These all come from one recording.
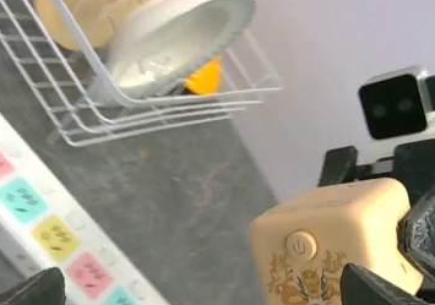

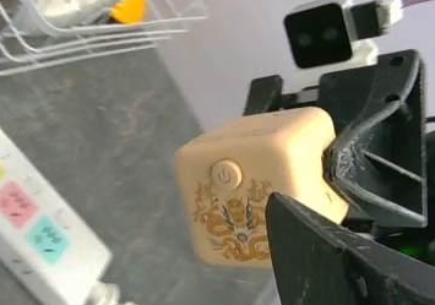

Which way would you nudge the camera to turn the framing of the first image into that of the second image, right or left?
right
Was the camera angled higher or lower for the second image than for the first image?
lower
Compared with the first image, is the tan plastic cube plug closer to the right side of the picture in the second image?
no
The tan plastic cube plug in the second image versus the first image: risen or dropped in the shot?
risen
